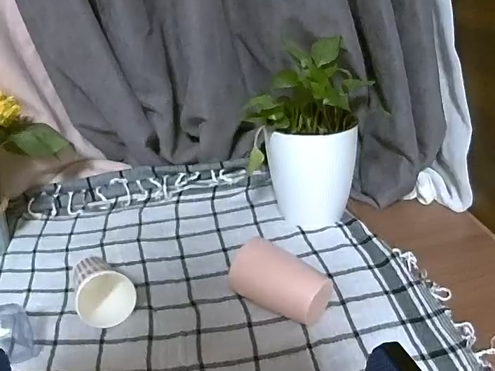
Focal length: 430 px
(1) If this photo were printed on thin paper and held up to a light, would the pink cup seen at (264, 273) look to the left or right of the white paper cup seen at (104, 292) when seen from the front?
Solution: right
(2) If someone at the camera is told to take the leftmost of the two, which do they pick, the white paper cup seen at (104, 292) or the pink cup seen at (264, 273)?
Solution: the white paper cup
